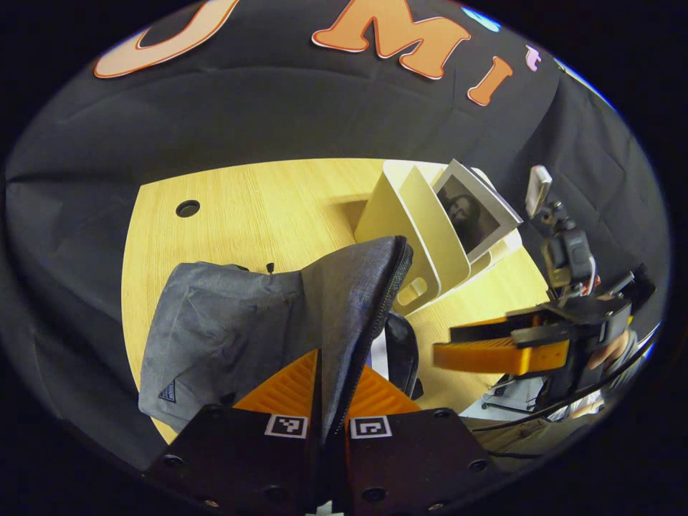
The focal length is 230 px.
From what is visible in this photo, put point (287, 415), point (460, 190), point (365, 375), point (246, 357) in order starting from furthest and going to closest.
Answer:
point (460, 190) → point (246, 357) → point (365, 375) → point (287, 415)

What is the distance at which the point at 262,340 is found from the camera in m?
0.281

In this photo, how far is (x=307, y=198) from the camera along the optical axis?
0.520 metres

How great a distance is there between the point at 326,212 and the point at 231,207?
0.708ft

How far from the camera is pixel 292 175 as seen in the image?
1.821 ft

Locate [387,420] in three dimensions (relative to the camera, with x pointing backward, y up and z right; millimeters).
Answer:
(-62, -66, 17)

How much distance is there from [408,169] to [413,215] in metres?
0.099

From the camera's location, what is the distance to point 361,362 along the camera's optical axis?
9.9 centimetres

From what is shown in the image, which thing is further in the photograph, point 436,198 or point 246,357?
point 436,198

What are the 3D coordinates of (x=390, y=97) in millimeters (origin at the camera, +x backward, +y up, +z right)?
(-460, 487, 135)

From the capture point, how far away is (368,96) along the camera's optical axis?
0.443 meters

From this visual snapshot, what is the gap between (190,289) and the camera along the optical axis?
0.935ft

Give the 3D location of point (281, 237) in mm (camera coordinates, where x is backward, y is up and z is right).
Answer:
(-437, 46, -123)

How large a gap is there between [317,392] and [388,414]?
3.4 cm

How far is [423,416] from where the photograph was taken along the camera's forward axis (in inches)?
2.44

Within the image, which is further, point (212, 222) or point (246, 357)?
point (212, 222)

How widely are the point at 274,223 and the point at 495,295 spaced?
23.46 inches

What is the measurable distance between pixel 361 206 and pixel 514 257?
0.590m

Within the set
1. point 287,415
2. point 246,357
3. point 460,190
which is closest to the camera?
point 287,415

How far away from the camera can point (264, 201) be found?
0.481m

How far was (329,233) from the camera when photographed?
47.4 cm

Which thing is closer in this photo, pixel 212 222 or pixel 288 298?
pixel 288 298

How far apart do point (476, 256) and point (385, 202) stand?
19.5 cm
